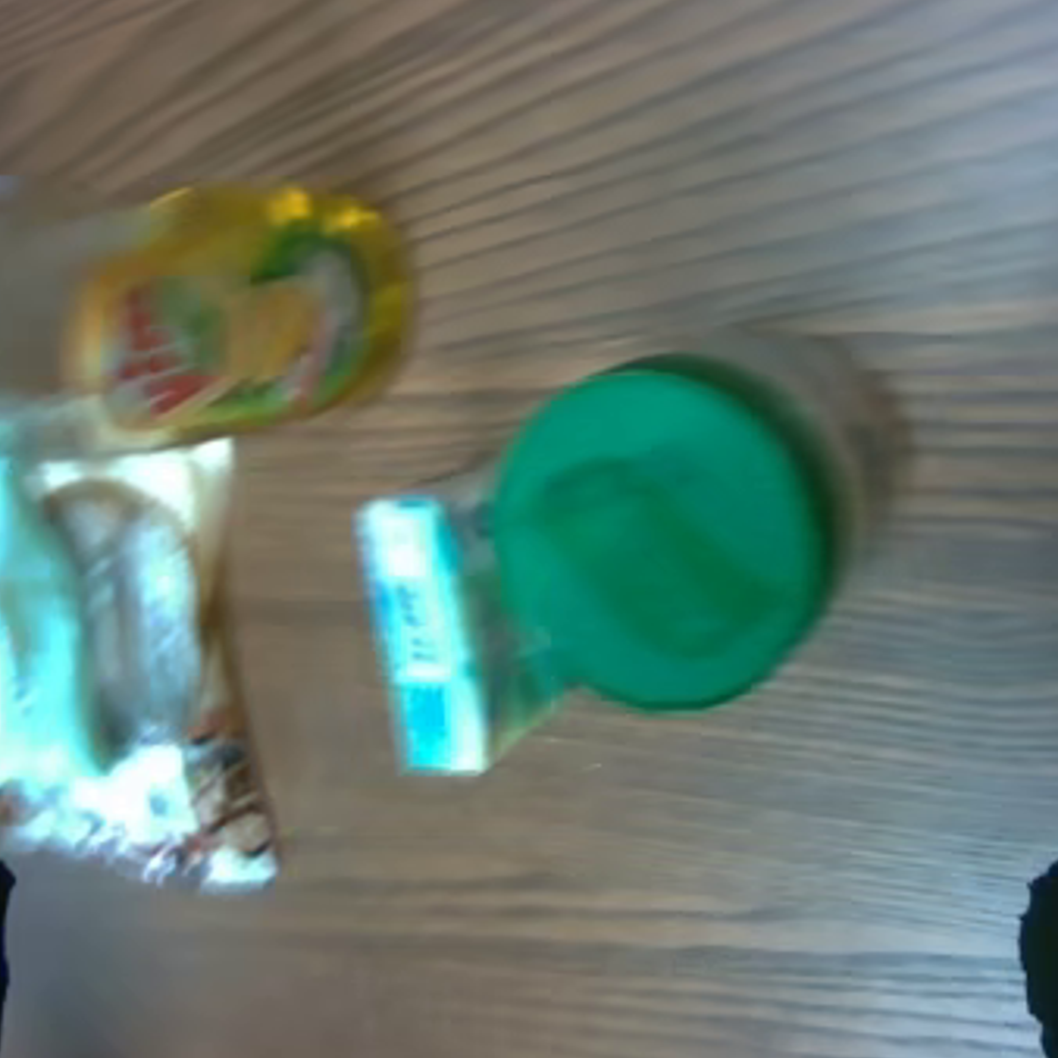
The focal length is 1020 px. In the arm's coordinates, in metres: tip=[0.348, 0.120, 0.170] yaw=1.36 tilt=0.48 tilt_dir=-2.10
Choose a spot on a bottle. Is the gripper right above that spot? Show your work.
Bottle: pixel (54, 320)
Where the gripper would land: (791, 598)
Offset right in the picture: about -0.139 m
Offset up in the picture: about 0.045 m
Picture right, in the arm's axes = (cos(yaw), sin(yaw)) = (cos(1.36), sin(1.36)) = (0.209, 0.978)
Picture up, in the arm's axes = (-sin(yaw), cos(yaw)) = (-0.978, 0.209)
Move = offset right * picture right + offset up * picture up = -0.139 * (0.209, 0.978) + 0.045 * (-0.978, 0.209) = (-0.073, -0.127) m
Target = tip + move = (0.348, 0.120) + (-0.073, -0.127) = (0.275, -0.007) m
Distance to move = sqrt((-0.073)^2 + (-0.127)^2) = 0.146 m
Lined up (within 0.02 m)? 0.146 >= 0.02, so no
